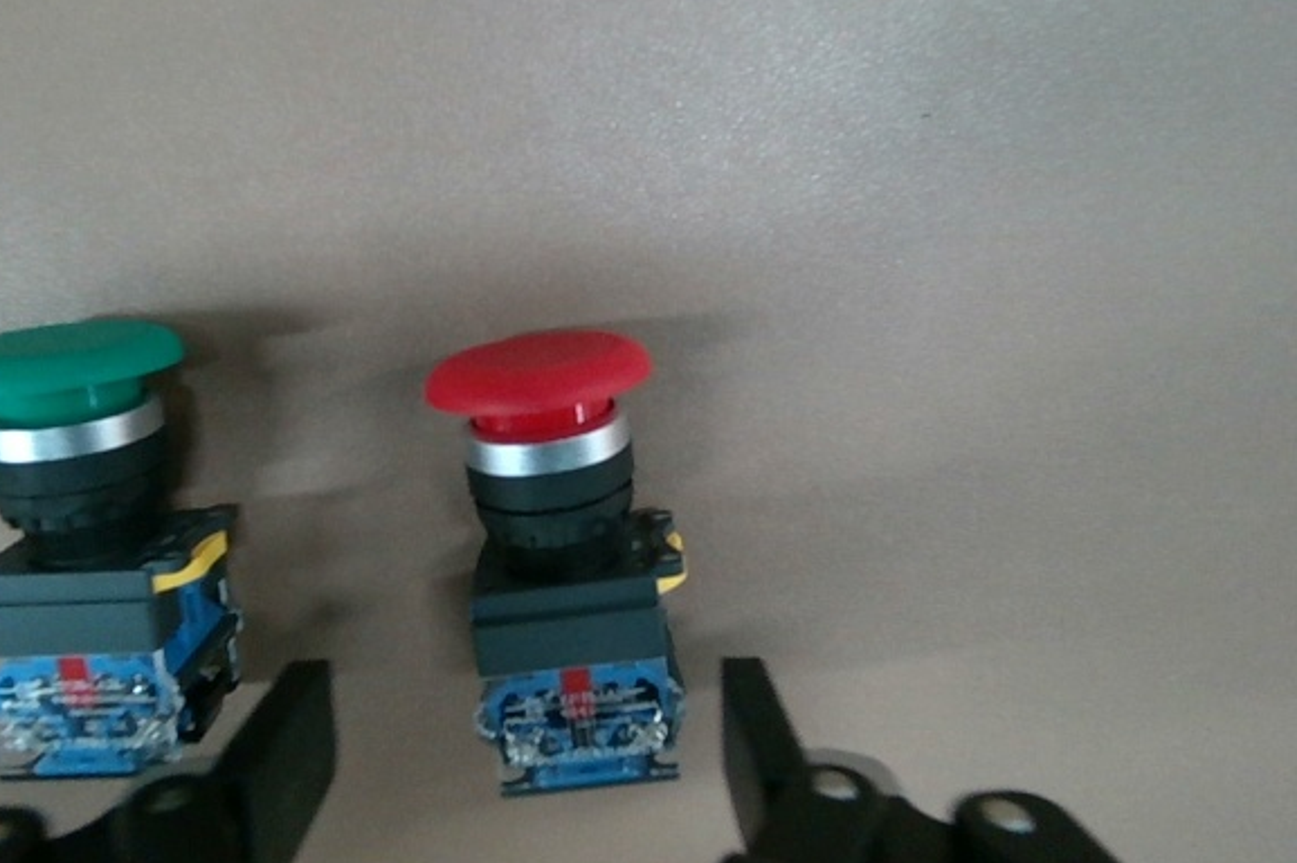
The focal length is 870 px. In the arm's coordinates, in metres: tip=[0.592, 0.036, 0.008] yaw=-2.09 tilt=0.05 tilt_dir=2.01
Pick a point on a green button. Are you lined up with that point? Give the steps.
Green button: pixel (73, 531)
Spot straight below the gripper: (525, 691)
Offset right in the image ≈ -0.076 m
Offset up in the image ≈ 0.036 m
Image right, in the arm's axes = (cos(yaw), sin(yaw)) = (cos(-2.09), sin(-2.09)) = (-0.496, -0.868)
Image up, in the arm's axes = (-sin(yaw), cos(yaw)) = (0.868, -0.496)
Move = offset right × image right + offset up × image up = -0.076 × (-0.496, -0.868) + 0.036 × (0.868, -0.496) = (0.069, 0.048) m
New position = tip + move = (0.592, 0.036) + (0.069, 0.048) = (0.661, 0.084) m
Length of the move = √(0.069² + 0.048²) = 0.084 m
Lined up (within 0.02 m)? 0.084 ≥ 0.02, so no
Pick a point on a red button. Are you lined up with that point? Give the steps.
Red button: pixel (554, 551)
Spot straight below the gripper: (525, 691)
Offset right in the image ≈ 0.006 m
Offset up in the image ≈ 0.031 m
Image right, in the arm's axes = (cos(yaw), sin(yaw)) = (cos(-2.09), sin(-2.09)) = (-0.496, -0.868)
Image up, in the arm's axes = (-sin(yaw), cos(yaw)) = (0.868, -0.496)
Move = offset right × image right + offset up × image up = 0.006 × (-0.496, -0.868) + 0.031 × (0.868, -0.496) = (0.024, -0.021) m
New position = tip + move = (0.592, 0.036) + (0.024, -0.021) = (0.616, 0.015) m
Length of the move = √(0.024² + (-0.021)²) = 0.032 m
Lined up (within 0.02 m)? 0.032 ≥ 0.02, so no
